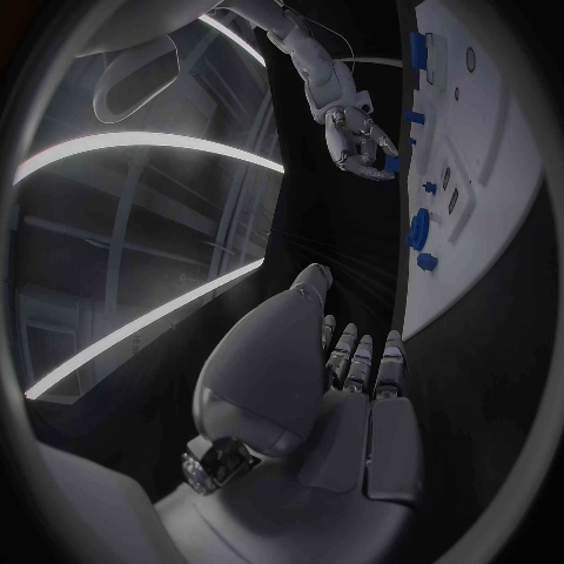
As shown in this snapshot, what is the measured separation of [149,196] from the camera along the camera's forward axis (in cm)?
141.4

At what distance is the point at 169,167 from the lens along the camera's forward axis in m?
1.576

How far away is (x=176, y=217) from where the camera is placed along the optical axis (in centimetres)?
179.7
